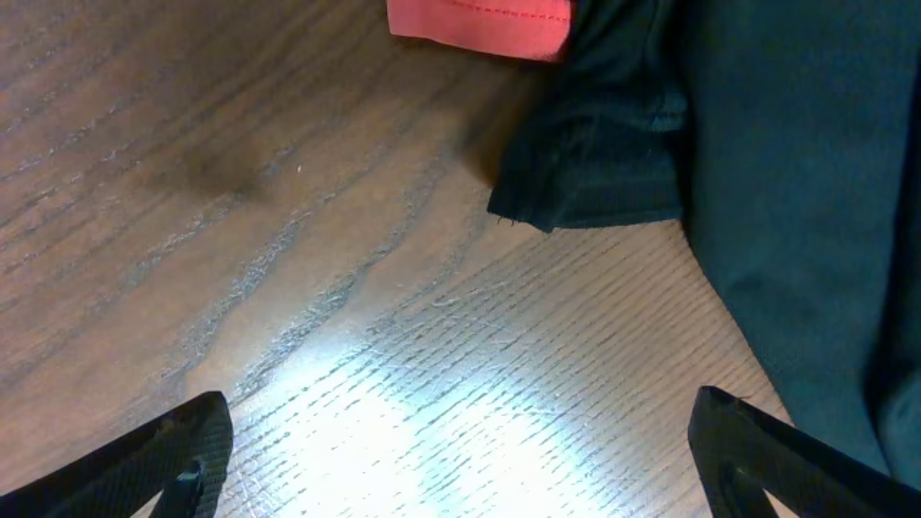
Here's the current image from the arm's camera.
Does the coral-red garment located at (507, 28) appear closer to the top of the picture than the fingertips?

Yes.

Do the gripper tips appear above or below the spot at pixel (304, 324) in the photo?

The gripper tips appear below the spot at pixel (304, 324) in the photo.

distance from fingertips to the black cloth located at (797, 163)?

approx 14.8 centimeters

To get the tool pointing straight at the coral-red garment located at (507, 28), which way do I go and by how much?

1.5 centimeters right and 7.6 centimeters up.

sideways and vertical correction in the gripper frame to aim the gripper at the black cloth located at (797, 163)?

Move 11.6 centimeters right and 3.5 centimeters up.

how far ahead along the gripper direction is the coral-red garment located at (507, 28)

8.5 centimeters along the approach axis.

